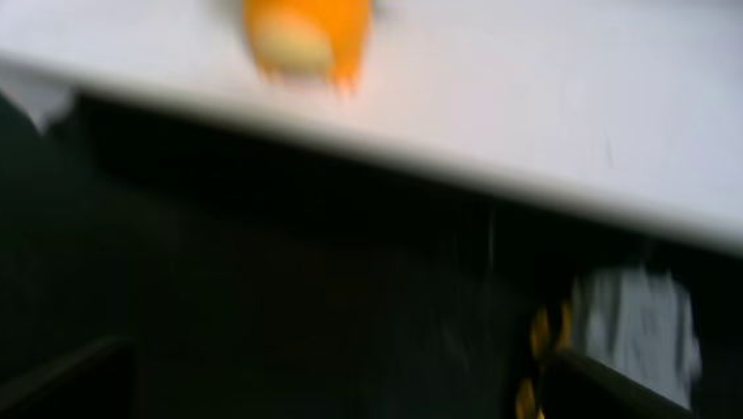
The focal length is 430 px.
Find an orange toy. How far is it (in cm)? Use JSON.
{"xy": [306, 33], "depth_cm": 19.8}
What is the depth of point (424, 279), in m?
0.286
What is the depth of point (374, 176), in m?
0.320
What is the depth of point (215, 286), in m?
0.298
